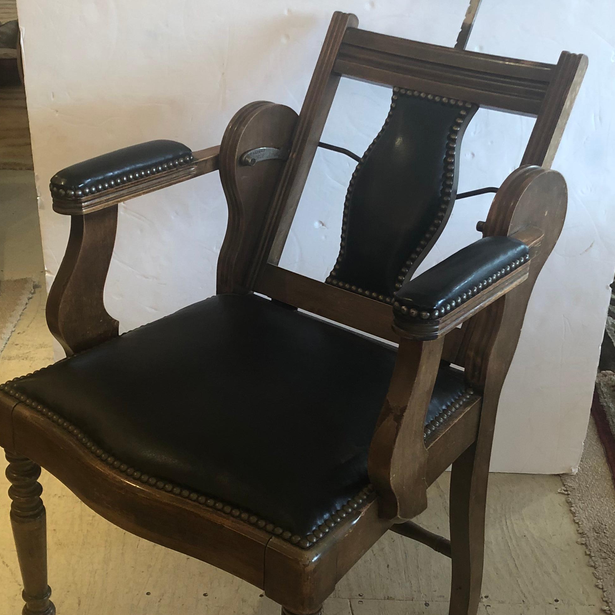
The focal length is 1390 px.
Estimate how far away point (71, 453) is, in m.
1.731
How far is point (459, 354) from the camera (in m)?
1.860
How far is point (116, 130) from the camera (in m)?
2.259
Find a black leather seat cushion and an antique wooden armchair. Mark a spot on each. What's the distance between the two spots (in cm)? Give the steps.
Black leather seat cushion: at (237, 409), depth ≈ 173.7 cm
Antique wooden armchair: at (296, 356), depth ≈ 186.3 cm
Gap in the image plane ≈ 10.1 cm
Depth gap = 186.3 - 173.7 = 12.6 cm
Straight-line distance = √(gap in the image plane² + depth gap²) = √(10.1² + 12.6²) = 16.1 cm
